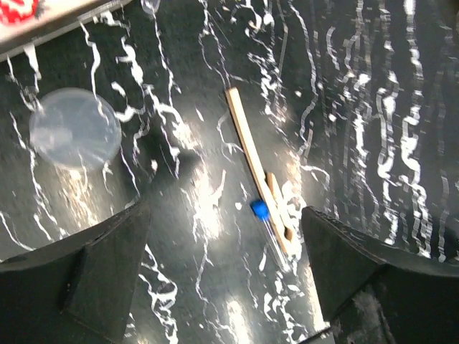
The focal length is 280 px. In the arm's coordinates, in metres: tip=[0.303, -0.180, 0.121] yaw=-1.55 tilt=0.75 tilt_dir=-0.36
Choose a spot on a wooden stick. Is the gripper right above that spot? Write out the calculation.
Wooden stick: at (238, 114)
Going straight down, the gripper lands at: (187, 174)
Gap right in the picture ≈ 0.044 m
Gap up in the picture ≈ 0.054 m
Picture right, in the arm's axes = (cos(yaw), sin(yaw)) = (cos(-1.55), sin(-1.55)) = (0.021, -1.000)
Picture up, in the arm's axes = (-sin(yaw), cos(yaw)) = (1.000, 0.021)
Move = gap right * picture right + gap up * picture up = 0.044 * (0.021, -1.000) + 0.054 * (1.000, 0.021) = (0.055, -0.043) m
New position = tip + move = (0.303, -0.180) + (0.055, -0.043) = (0.358, -0.223) m
Distance to move = sqrt(0.055^2 + (-0.043)^2) = 0.070 m
Lined up (within 0.02 m)? 0.070 >= 0.02, so no
